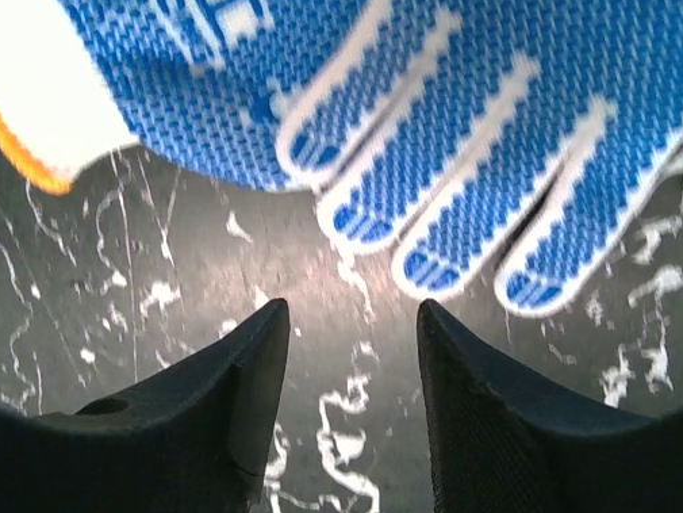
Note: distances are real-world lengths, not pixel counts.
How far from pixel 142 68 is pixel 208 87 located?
20mm

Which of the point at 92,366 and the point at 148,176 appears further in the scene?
the point at 92,366

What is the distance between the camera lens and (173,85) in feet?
0.53

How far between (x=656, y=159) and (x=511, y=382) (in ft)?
0.36

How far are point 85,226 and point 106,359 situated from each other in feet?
0.22

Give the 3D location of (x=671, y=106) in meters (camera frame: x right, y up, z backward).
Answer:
(0.096, 0.044, -0.148)

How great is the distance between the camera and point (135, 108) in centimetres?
16.3

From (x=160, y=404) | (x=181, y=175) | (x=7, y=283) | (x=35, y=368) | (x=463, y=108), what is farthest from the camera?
(x=35, y=368)

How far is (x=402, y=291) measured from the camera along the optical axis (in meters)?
0.20

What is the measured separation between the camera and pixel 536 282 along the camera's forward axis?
0.600 ft

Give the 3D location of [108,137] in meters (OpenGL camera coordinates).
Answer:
(-0.076, 0.039, -0.174)

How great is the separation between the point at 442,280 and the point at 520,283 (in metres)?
0.03

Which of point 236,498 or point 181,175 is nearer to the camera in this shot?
point 236,498

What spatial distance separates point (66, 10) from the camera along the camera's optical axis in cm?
15.3

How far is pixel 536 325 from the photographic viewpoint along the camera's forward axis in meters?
0.20

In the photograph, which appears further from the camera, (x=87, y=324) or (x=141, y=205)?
(x=87, y=324)

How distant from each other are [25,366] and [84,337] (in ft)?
0.13

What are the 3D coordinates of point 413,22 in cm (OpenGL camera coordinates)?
(2.0, 6.4, -14.2)

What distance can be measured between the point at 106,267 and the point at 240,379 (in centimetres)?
14.7

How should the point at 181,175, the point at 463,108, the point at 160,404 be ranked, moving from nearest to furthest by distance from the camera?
the point at 160,404
the point at 463,108
the point at 181,175

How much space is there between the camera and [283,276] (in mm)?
204

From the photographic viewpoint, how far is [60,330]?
23.5cm

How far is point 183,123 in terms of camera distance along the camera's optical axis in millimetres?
164
